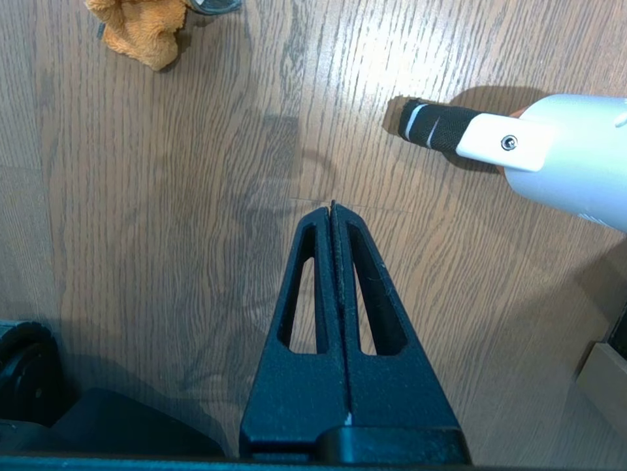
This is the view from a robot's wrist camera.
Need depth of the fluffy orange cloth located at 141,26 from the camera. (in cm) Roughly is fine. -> 30cm, roughly.
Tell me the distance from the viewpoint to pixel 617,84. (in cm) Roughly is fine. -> Looks like 39cm.
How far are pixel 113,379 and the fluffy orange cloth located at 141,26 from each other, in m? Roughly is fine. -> Estimated: 0.40m.
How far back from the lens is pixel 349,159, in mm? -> Approximately 406mm.
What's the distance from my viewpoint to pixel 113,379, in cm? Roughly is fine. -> Around 50cm.
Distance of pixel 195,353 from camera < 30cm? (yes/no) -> No
